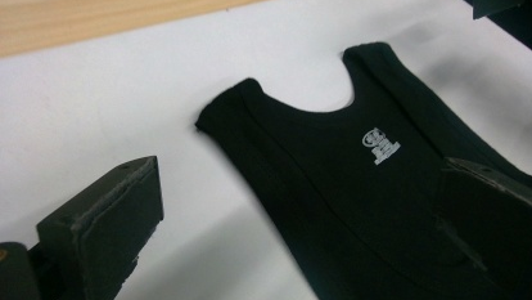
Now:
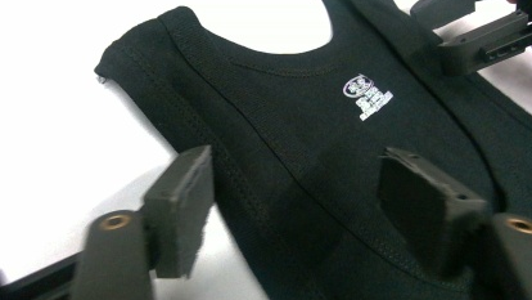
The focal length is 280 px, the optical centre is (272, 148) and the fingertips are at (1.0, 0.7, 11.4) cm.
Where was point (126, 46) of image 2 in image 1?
[216, 108]
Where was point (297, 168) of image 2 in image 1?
[331, 199]
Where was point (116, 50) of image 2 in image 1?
[209, 111]
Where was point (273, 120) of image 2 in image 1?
[313, 163]
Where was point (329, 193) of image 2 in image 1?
[353, 218]
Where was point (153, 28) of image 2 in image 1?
[232, 95]
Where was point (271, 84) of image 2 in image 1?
[311, 135]
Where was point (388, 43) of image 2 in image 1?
[398, 103]
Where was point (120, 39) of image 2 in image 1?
[211, 103]
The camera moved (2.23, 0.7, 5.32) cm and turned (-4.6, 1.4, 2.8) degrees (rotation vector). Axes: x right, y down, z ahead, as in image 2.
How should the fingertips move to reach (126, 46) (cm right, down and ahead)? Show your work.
Same point in image 1: (216, 108)
Lens distortion: small
Without the rotation = (216, 108) rotated by (4.6, -1.4, -2.8) degrees = (205, 88)
Disparity in x = 205 − 126 = 79 px
Pixels from centre = 205 − 272 = -67 px
Depth = (focal length × move right − pixels from centre × move ahead) ÷ disparity = (280 × 2.23 − (-67) × 5.32) ÷ 79 = (624.4 − (-356.44)) ÷ 79 = 980.84 ÷ 79 = 12.4 cm
Right of the camera = (x − centre x) × depth ÷ focal length = (126 − 272) × 12.4 ÷ 280 = -6.5 cm
Down from the camera = (y − centre y) × depth ÷ focal length = (46 − 148) × 12.4 ÷ 280 = -4.5 cm
Offset = (right, down, depth) − fingertips = (-6.5, -4.5, 12.4) − (1.0, 0.7, 11.4) = (-7.5, -5.2, 1.0) cm
If I closed now, would that point be between the fingertips? no
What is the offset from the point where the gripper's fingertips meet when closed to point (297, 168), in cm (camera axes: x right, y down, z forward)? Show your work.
Same point in image 1: (331, 199)
Lens distortion: small
Without the rotation = (331, 199) rotated by (4.6, -1.4, -2.8) degrees = (325, 173)
Disparity in x = 325 − 297 = 28 px
Pixels from centre = 325 − 272 = 53 px
Depth = (focal length × move right − pixels from centre × move ahead) ÷ disparity = (280 × 2.23 − 53 × 5.32) ÷ 28 = (624.4 − 281.96) ÷ 28 = 342.44 ÷ 28 = 12.2 cm
Right of the camera = (x − centre x) × depth ÷ focal length = (297 − 272) × 12.2 ÷ 280 = 1.1 cm
Down from the camera = (y − centre y) × depth ÷ focal length = (168 − 148) × 12.2 ÷ 280 = 0.9 cm
Offset = (right, down, depth) − fingertips = (1.1, 0.9, 12.2) − (1.0, 0.7, 11.4) = (0.1, 0.2, 0.8) cm
If I closed now, would that point be between the fingertips? maybe
